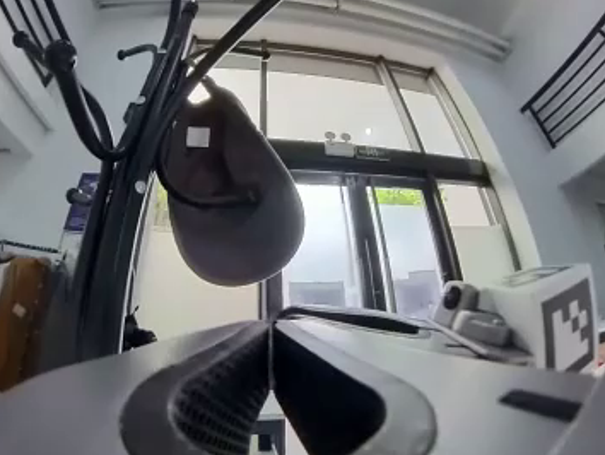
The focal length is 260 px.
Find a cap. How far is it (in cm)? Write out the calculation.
Position in the image: (241, 231)
Edges: (173, 226), (275, 154)
Span in the image = sqrt((275 - 173)^2 + (226 - 154)^2) = 125 px
Physical span: about 14.4 cm
Distance from the camera = focal length * physical span / span in the image = 260 * 14.4 / 125 = 30.0 cm
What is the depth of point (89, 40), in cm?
252.1
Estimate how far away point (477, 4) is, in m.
2.906
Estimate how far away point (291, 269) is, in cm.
188.4
